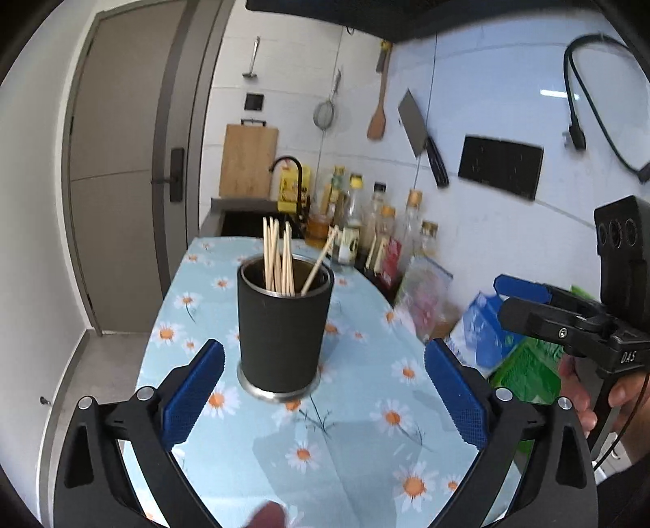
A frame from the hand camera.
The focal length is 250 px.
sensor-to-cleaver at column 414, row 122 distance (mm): 496
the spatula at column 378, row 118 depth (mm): 651
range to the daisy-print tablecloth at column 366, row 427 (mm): 269
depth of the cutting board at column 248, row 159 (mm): 1081
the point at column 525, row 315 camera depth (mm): 100
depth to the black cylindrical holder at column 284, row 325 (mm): 240
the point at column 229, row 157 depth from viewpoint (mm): 1046
